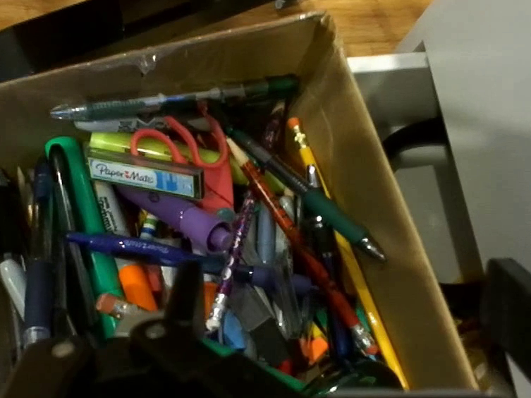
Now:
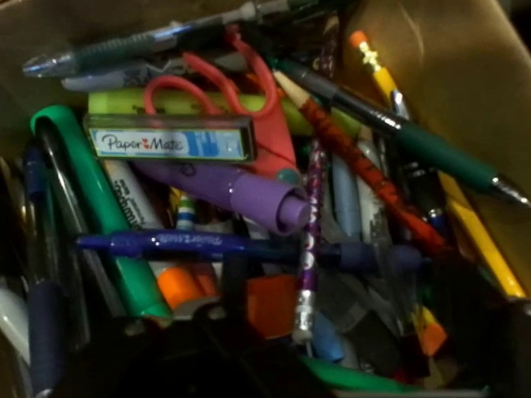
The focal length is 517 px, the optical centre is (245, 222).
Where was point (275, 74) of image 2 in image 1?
[227, 140]
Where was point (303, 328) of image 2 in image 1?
[214, 319]
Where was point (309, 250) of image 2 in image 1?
[229, 267]
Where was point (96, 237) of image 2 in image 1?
[80, 235]
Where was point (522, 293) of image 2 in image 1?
[378, 321]
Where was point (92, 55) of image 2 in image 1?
[99, 109]
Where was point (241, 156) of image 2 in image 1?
[192, 194]
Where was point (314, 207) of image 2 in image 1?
[239, 237]
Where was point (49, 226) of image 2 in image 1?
[47, 222]
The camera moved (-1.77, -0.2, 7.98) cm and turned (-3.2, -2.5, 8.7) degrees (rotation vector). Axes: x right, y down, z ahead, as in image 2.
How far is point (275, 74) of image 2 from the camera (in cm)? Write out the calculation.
In image 1: (227, 140)
Lens distortion: small
With the camera's turn undone = (227, 140) rotated by (3.2, 2.5, -8.7) degrees = (235, 112)
Shift in x = 235 - 275 = -40 px
Pixels from centre = 235 - 245 = -10 px
Depth = (focal length * move right - pixels from centre * move ahead) / shift = (517 * (-1.77) - (-10) * 7.98) / (-40) = (-915.09 - (-79.8)) / (-40) = -835.29 / (-40) = 20.9 cm
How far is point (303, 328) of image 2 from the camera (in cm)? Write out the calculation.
In image 1: (214, 319)
Lens distortion: small
With the camera's turn undone = (214, 319) rotated by (3.2, 2.5, -8.7) degrees = (249, 291)
Shift in x = 249 - 303 = -54 px
Pixels from centre = 249 - 245 = 4 px
Depth = (focal length * move right - pixels from centre * move ahead) / shift = (517 * (-1.77) - 4 * 7.98) / (-54) = (-915.09 - 31.92) / (-54) = -947.01 / (-54) = 17.5 cm
